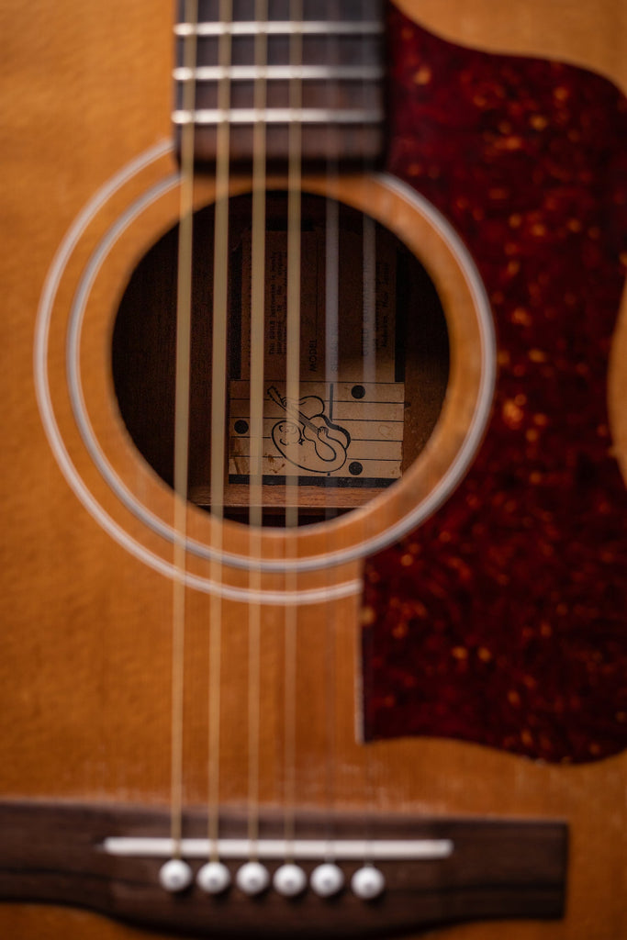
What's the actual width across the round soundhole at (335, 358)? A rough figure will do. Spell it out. eleven centimetres
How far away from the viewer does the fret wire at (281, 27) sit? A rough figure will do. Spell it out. twenty-eight centimetres
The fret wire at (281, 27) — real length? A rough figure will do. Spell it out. five centimetres
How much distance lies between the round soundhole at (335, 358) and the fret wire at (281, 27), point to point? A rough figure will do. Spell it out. eleven centimetres
